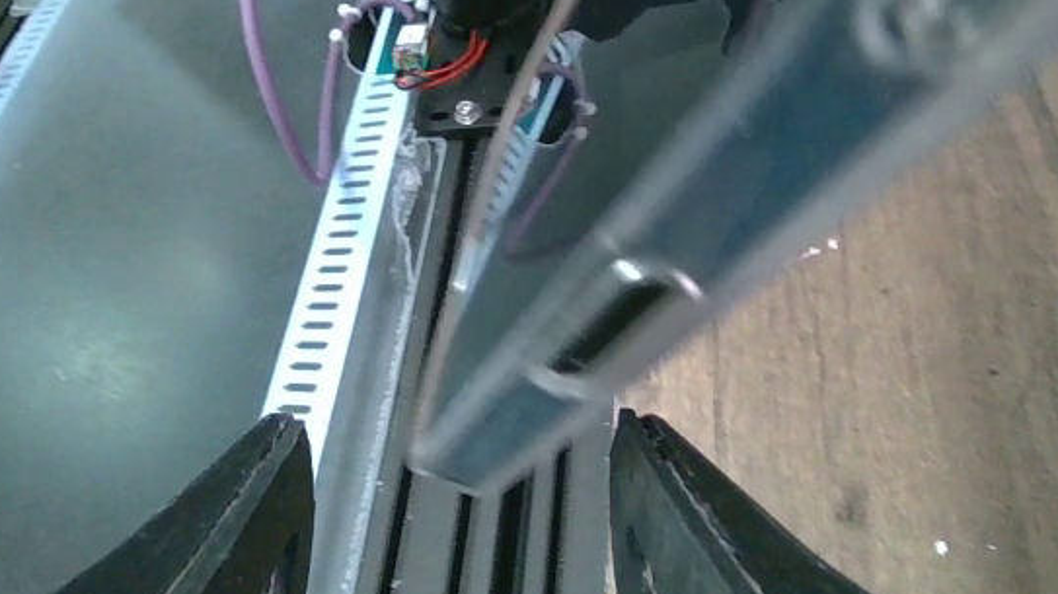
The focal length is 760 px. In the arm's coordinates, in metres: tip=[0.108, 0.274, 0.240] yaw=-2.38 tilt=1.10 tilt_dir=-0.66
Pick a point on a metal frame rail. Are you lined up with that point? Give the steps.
Metal frame rail: at (347, 285)
Spot straight below the gripper: (462, 461)
Error right in the picture ≈ -0.132 m
Error up in the picture ≈ 0.170 m
Picture right, in the arm's axes = (cos(yaw), sin(yaw)) = (cos(-2.38), sin(-2.38)) = (-0.724, -0.690)
Picture up, in the arm's axes = (-sin(yaw), cos(yaw)) = (0.690, -0.724)
Move = error right × picture right + error up × picture up = -0.132 × (-0.724, -0.690) + 0.170 × (0.690, -0.724) = (0.213, -0.032) m
Goal = tip + move = (0.108, 0.274) + (0.213, -0.032) = (0.321, 0.242) m
Distance to move = √(0.213² + (-0.032)²) = 0.215 m
Lined up (within 0.02 m)? 0.215 ≥ 0.02, so no
